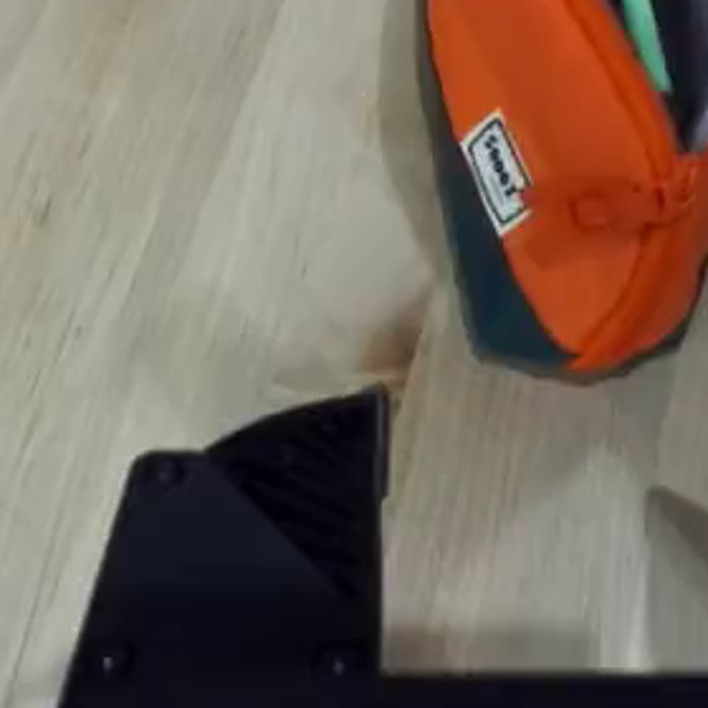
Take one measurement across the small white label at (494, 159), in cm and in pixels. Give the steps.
Actual size ≈ 3.6 cm
Edge pixels: (481, 122), (517, 222)
Apparent size = √((517 - 481)² + (222 - 122)²) = 106 px
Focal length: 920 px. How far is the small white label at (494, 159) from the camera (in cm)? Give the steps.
Depth = focal length · actual size / apparent size = 920 · 3.6 / 106 = 31.2 cm
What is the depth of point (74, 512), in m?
0.308
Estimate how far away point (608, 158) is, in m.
0.264
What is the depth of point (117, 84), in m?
0.364
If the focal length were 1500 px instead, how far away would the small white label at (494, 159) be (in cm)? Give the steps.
Depth = focal length · actual size / apparent size = 1500 · 3.6 / 106 = 50.9 cm
